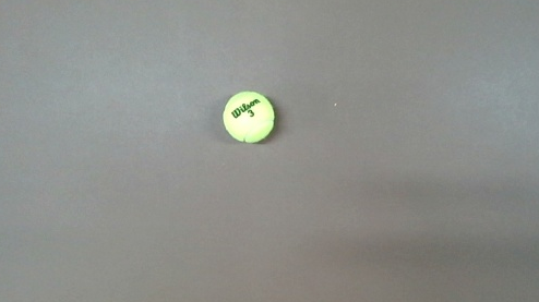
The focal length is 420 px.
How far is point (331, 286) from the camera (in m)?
0.65
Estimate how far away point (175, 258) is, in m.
0.65
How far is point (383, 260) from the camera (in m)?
0.64
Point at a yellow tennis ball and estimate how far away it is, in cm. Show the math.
Position in the image: (249, 112)
Edge pixels: (224, 117), (274, 117)
Apparent size = 274 − 224 = 50 px
Actual size ≈ 6.6 cm
Distance from the camera = focal length × actual size / apparent size = 420 × 6.6 / 50 = 55.4 cm
